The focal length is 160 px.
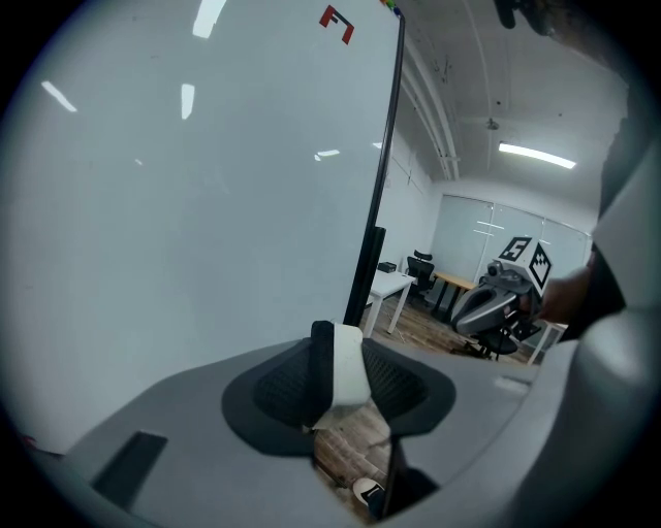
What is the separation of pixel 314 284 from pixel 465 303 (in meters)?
0.252

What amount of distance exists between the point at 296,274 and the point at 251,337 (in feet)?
0.259

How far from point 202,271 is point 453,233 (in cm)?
382.5

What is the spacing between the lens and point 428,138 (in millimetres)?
2040

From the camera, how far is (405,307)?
2.619m

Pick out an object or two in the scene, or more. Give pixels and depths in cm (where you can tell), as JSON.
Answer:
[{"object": "whiteboard", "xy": [186, 206]}, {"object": "eraser", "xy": [346, 368], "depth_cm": 9.6}]

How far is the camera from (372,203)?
209 millimetres

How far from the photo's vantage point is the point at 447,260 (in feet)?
9.268

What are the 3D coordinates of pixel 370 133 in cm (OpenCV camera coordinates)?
(5.0, -16.7, 16.3)

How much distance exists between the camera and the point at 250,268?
0.389 ft

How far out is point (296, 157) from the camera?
0.115m

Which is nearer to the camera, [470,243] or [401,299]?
[401,299]

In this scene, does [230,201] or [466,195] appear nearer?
[230,201]

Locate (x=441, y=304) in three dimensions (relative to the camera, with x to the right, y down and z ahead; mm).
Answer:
(2175, 826, 2661)

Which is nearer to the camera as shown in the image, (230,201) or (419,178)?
(230,201)

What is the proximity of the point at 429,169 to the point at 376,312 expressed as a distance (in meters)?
3.236

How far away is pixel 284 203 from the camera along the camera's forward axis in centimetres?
12.2

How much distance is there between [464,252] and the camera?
102.75 inches
